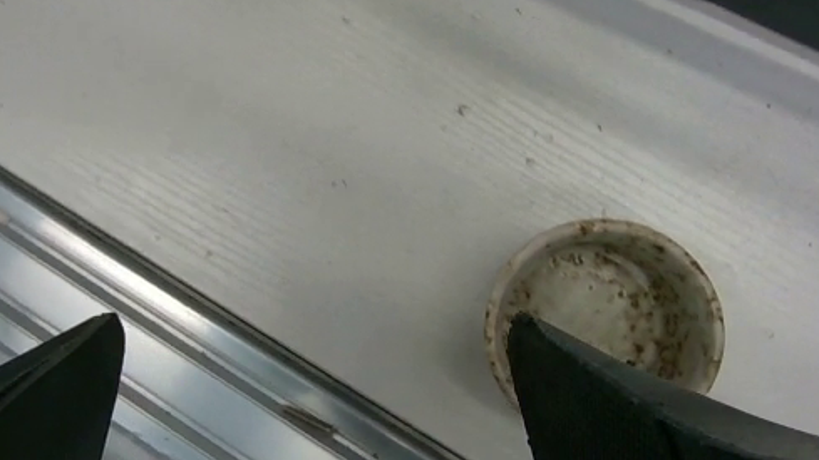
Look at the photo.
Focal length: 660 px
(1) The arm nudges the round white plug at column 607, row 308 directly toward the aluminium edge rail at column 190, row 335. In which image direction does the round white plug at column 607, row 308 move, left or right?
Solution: left
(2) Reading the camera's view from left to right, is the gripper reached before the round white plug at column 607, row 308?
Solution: yes
